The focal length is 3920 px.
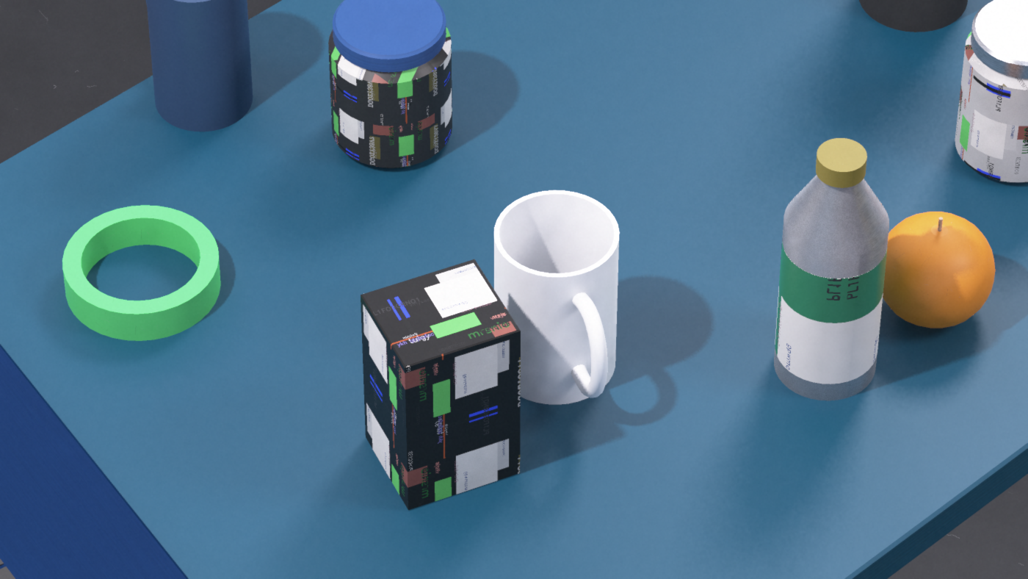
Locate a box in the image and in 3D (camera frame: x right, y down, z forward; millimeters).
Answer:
(441,383), at (-43, 56, 2315)

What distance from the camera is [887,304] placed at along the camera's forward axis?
2.507 meters

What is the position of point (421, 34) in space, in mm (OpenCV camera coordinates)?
(-60, -165, 2540)

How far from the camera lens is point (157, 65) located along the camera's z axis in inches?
102.37

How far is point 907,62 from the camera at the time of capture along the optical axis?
2.674 m

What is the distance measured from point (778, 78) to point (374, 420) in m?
0.439

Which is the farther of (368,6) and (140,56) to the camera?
(140,56)

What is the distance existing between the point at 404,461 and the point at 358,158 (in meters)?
0.307

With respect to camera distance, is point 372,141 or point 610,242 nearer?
point 610,242

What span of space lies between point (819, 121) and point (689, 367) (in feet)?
0.815

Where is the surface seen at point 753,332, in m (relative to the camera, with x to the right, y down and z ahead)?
(0.152, 0.027, 2.489)

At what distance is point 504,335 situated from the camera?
231.1 cm

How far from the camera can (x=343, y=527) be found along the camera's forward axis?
2.370 m

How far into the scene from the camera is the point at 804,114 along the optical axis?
2.635 meters

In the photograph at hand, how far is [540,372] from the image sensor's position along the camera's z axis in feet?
7.957

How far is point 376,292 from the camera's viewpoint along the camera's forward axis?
2336mm

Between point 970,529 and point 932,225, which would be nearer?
point 932,225

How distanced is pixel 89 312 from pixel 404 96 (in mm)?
251
